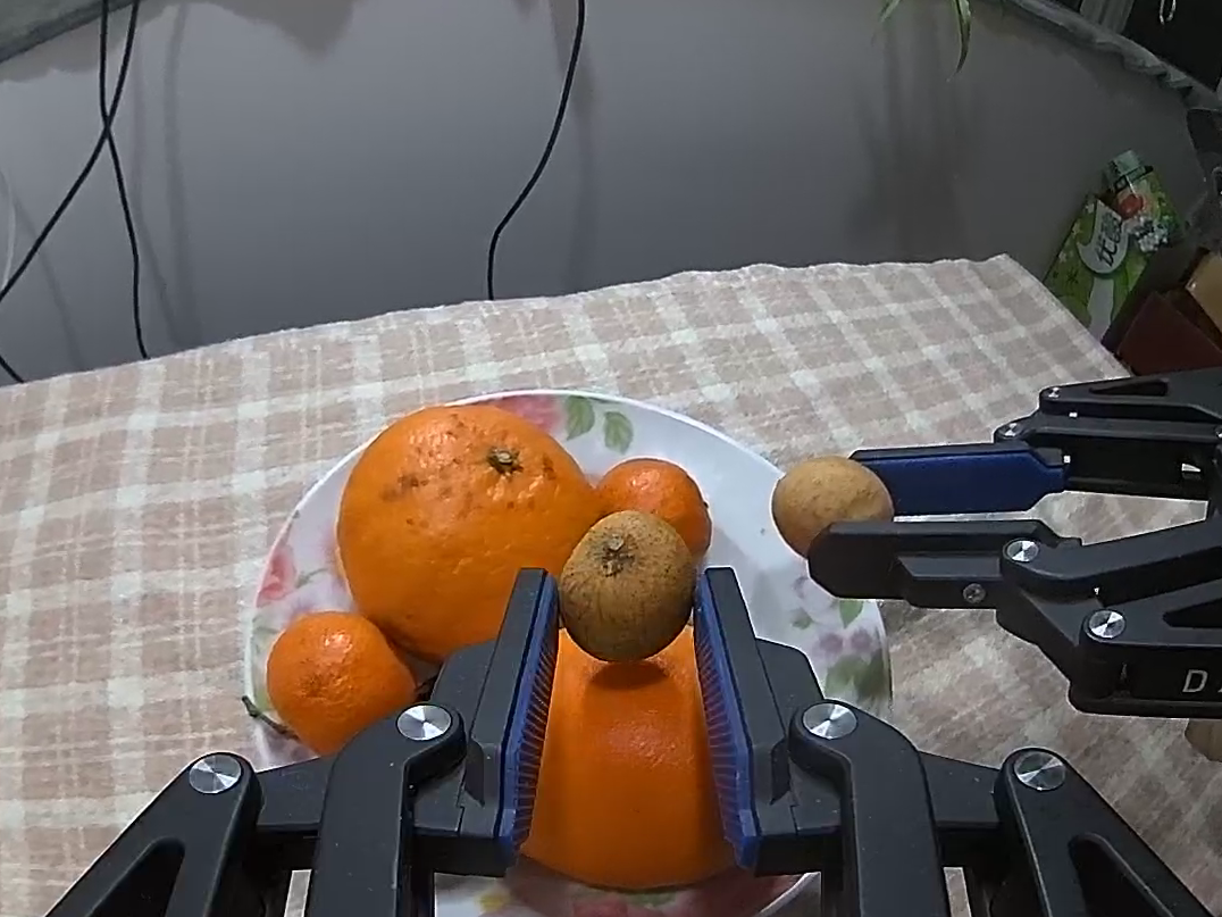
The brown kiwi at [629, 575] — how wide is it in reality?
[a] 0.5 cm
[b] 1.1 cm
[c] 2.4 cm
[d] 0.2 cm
[c] 2.4 cm

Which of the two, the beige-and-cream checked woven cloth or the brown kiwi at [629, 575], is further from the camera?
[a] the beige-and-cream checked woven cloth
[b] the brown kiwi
[a] the beige-and-cream checked woven cloth

